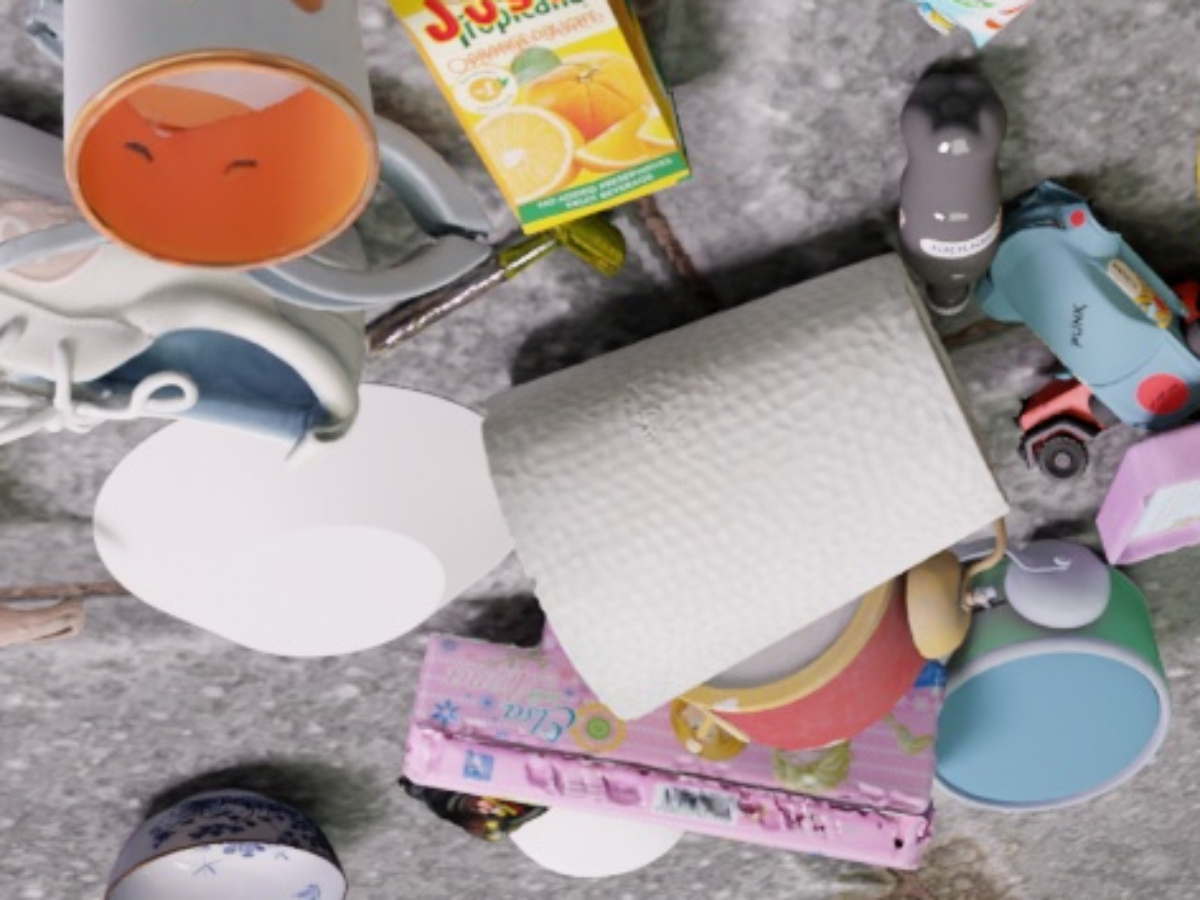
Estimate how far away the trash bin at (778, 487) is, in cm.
86.3
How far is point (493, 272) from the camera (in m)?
0.812
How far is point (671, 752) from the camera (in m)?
0.973
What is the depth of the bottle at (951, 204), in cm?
82.6
